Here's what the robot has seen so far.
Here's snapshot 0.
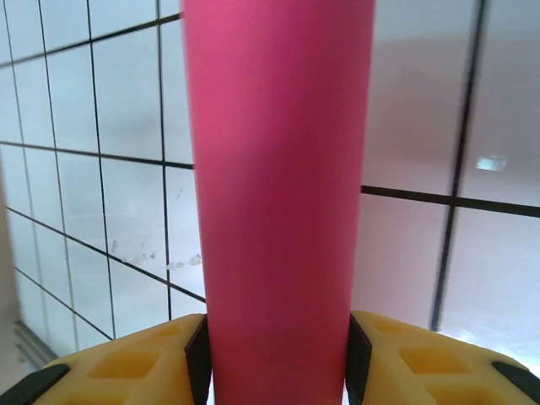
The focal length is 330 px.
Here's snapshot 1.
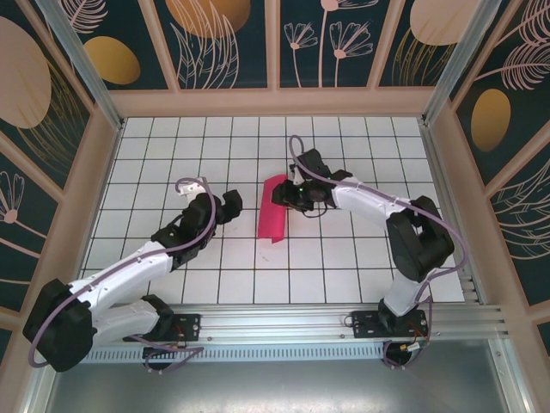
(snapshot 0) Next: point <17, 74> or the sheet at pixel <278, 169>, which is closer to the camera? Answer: sheet at pixel <278, 169>
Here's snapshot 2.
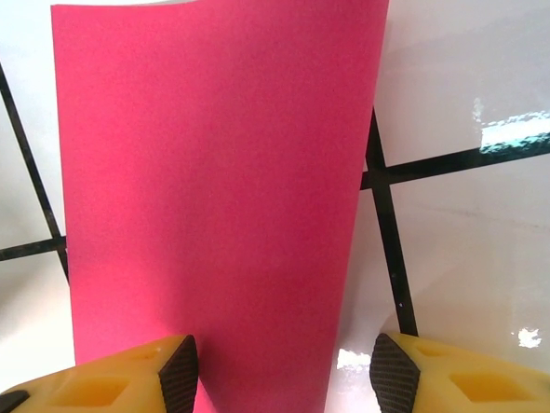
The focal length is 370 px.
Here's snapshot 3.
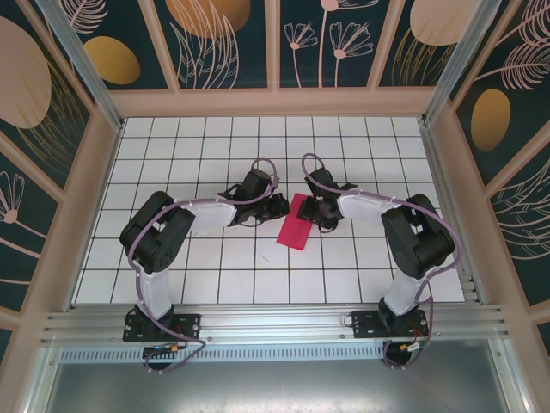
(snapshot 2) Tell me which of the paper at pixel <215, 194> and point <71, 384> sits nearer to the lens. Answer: point <71, 384>
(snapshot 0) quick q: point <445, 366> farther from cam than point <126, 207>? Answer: Nope.
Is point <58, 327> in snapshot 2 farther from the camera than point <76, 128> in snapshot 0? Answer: Nope.
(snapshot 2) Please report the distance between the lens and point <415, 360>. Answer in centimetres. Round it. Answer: 7
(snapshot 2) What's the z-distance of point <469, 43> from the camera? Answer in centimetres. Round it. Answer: 7
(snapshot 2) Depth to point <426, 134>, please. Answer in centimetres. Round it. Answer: 8
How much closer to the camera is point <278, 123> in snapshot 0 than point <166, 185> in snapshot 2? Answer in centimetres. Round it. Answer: 4
